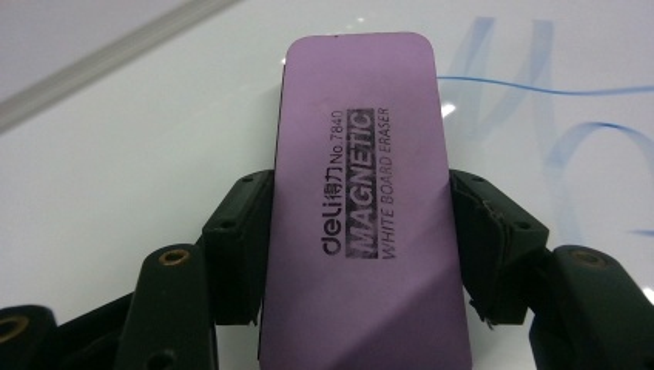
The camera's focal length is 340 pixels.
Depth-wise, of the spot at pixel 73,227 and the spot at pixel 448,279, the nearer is the spot at pixel 448,279.
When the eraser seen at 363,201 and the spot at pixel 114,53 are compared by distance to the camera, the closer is the eraser seen at 363,201.
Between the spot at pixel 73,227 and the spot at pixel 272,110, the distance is 9 cm.
